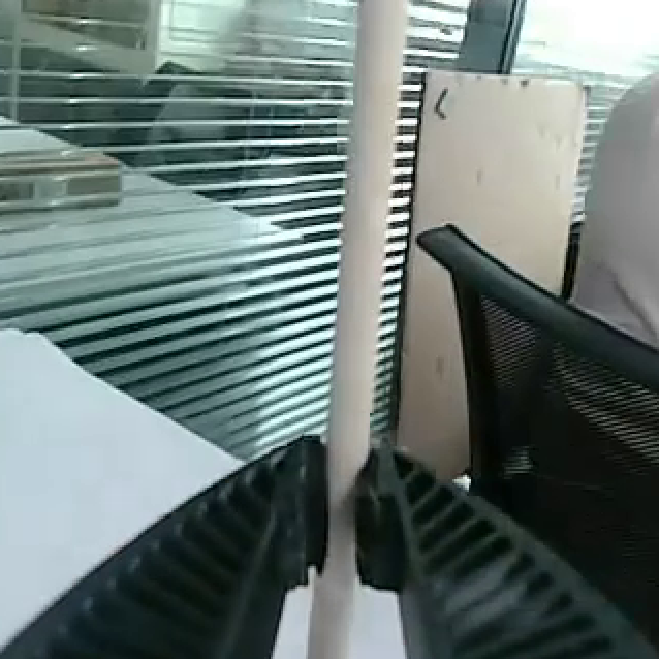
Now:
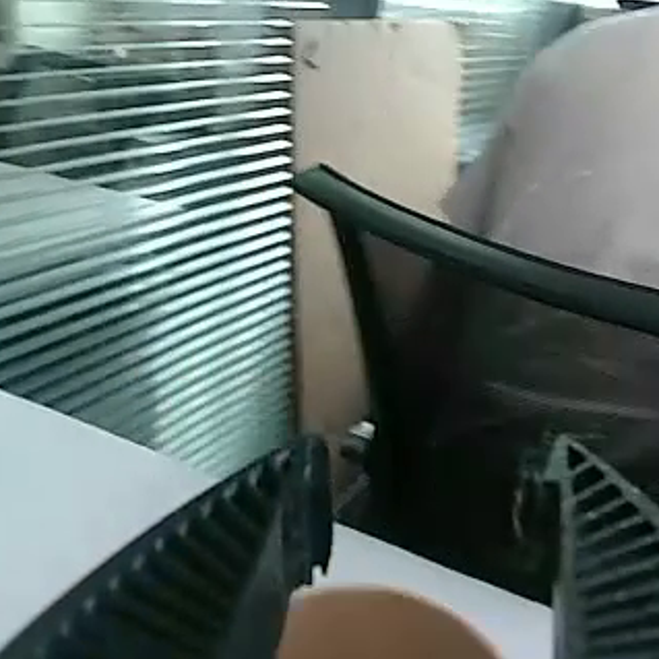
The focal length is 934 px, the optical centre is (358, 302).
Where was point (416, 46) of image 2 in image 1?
[543, 105]
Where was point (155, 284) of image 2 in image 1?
[271, 308]
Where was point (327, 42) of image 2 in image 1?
[456, 93]
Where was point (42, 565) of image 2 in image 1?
hidden
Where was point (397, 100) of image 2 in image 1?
[519, 152]
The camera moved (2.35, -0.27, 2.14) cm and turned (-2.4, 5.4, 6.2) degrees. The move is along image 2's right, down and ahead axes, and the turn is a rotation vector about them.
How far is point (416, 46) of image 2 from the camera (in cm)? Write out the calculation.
Match in image 1: (543, 105)
Lens distortion: small
With the camera's turn undone = (543, 105) rotated by (2.4, -5.4, -6.2) degrees = (430, 53)
Shift in x = 430 - 416 = 14 px
Pixels from centre = 430 - 358 = 72 px
Depth = (focal length * move right - pixels from centre * move ahead) / shift = (934 * 2.35 - 72 * 2.14) / 14 = (2194.9 - 154.08) / 14 = 2040.82 / 14 = 145.8 cm
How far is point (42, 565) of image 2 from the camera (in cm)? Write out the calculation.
Match in image 1: hidden, so can't triangulate
Depth: about 52.1 cm
